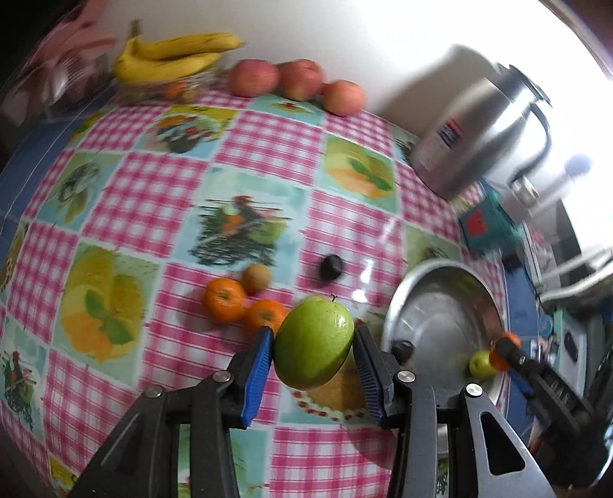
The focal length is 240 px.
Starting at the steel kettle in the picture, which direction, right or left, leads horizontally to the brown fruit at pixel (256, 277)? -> Left
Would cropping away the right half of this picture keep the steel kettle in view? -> No
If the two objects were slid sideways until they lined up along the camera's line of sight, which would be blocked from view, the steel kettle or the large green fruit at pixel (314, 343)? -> The steel kettle
